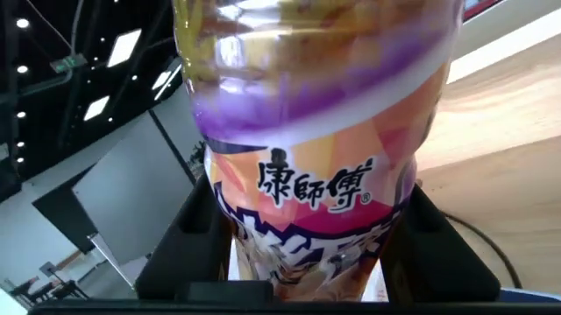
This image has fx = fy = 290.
- camera proximity the spot at column 428, row 287 vs the spot at column 117, row 167: The spot at column 428, row 287
- Euclidean distance the spot at column 289, row 178 to the spot at column 428, row 287: 41 millimeters
- extra depth of the spot at column 269, row 271 over the spot at column 289, row 178: 21 millimeters
